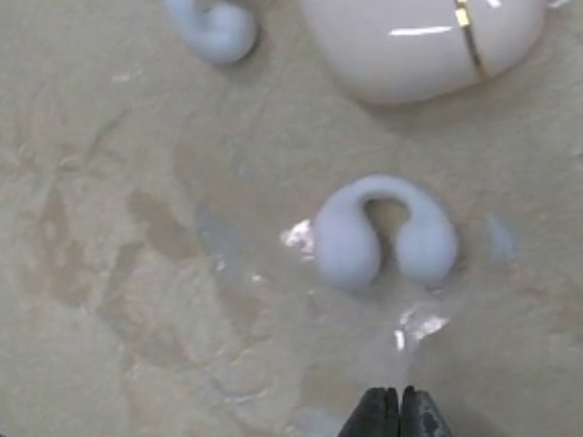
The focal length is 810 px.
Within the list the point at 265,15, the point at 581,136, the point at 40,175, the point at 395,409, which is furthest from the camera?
the point at 40,175

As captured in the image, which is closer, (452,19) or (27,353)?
(452,19)

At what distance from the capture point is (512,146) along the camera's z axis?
0.156 metres

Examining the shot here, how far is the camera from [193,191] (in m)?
0.180

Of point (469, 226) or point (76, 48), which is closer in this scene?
point (469, 226)

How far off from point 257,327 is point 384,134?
49 mm

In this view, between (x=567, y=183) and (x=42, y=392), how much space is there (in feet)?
0.423

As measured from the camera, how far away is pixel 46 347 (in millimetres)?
195

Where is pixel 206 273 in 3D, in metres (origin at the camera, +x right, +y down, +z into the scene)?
(-0.018, 0.012, 0.180)

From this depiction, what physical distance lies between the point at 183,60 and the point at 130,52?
0.013 m

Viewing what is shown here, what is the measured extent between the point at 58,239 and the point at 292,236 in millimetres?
56

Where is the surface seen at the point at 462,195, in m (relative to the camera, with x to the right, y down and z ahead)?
(0.034, -0.005, 0.160)

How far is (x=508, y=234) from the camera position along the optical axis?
157 mm

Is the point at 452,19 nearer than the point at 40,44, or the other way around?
the point at 452,19

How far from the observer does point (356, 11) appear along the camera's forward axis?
0.143 meters

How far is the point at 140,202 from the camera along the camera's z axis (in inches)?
7.27

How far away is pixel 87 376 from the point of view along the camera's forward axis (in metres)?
0.191

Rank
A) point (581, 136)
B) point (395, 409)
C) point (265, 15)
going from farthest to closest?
point (265, 15), point (581, 136), point (395, 409)

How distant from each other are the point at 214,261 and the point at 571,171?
78 mm

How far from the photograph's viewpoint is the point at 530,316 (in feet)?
0.511

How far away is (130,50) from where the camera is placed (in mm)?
184

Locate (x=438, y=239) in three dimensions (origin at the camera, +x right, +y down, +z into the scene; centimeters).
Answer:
(2.8, 0.4, 15.3)
